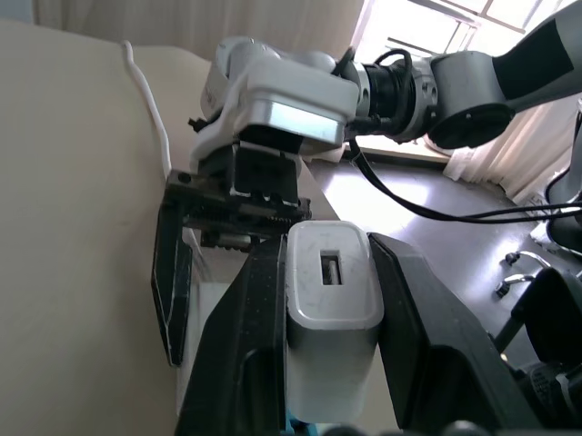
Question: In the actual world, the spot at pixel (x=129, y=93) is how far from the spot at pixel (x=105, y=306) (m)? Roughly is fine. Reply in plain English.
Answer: Estimated: 0.29 m.

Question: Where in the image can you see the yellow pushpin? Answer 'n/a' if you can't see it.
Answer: n/a

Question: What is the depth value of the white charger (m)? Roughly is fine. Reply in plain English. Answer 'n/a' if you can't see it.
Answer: 0.08 m or so.

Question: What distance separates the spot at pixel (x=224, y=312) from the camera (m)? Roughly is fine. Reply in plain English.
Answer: 0.07 m or so.

